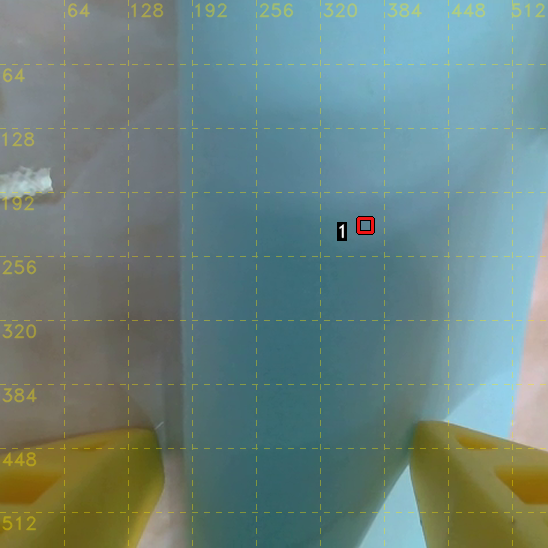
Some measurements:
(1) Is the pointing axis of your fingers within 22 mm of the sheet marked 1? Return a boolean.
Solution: false
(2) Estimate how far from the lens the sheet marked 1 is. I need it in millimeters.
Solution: 87
